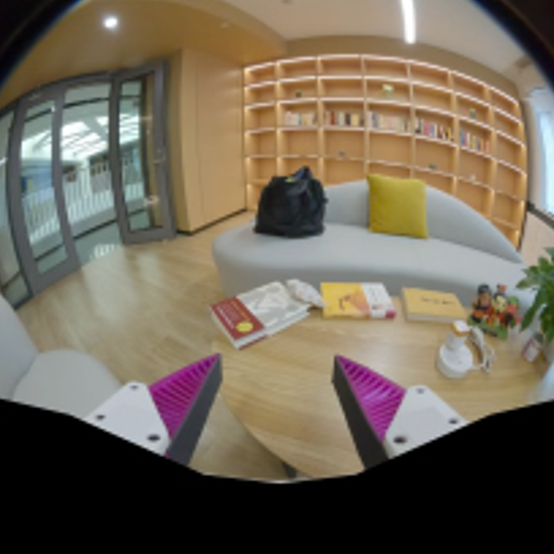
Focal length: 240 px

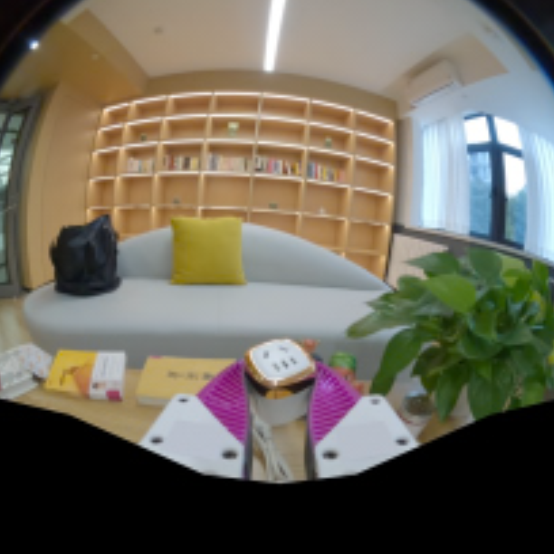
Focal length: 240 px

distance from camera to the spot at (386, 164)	2.48 m
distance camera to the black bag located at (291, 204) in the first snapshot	1.12 m
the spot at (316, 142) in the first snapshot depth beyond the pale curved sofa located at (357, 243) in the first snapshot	1.46 m
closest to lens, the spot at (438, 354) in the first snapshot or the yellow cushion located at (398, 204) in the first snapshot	the spot at (438, 354) in the first snapshot
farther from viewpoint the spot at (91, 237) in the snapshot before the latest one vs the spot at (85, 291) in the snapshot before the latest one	the spot at (91, 237) in the snapshot before the latest one
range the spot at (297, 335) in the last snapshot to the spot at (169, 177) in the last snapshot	2.48 m
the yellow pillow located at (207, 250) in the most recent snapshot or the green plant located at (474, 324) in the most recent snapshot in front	the green plant
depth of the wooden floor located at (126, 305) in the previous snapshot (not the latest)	1.34 m
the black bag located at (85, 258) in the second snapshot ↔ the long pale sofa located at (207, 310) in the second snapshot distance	0.60 m
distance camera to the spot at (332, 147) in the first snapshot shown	2.55 m
